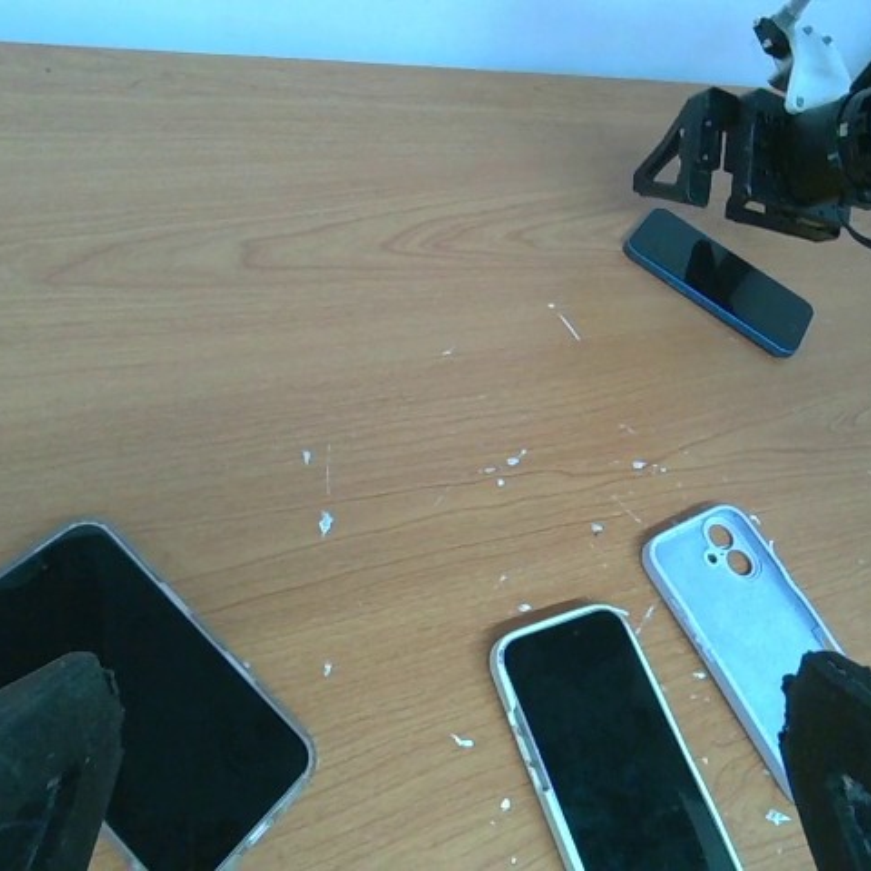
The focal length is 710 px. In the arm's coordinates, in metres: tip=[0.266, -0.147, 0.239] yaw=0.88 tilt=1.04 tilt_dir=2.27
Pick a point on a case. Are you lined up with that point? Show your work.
Case: at (737, 608)
Going straight down, the gripper lands at: (287, 834)
Offset right in the image ≈ 0.232 m
Offset up in the image ≈ 0.113 m
Image right, in the arm's axes = (cos(yaw), sin(yaw)) = (cos(0.88), sin(0.88)) = (0.637, 0.771)
Image up, in the arm's axes = (-sin(yaw), cos(yaw)) = (-0.771, 0.637)
Move = offset right * image right + offset up * image up = 0.232 * (0.637, 0.771) + 0.113 * (-0.771, 0.637) = (0.061, 0.251) m
Target = tip + move = (0.266, -0.147) + (0.061, 0.251) = (0.327, 0.104) m
Length of the move = sqrt(0.061^2 + 0.251^2) = 0.258 m
Lined up (within 0.02 m)? 0.258 >= 0.02, so no
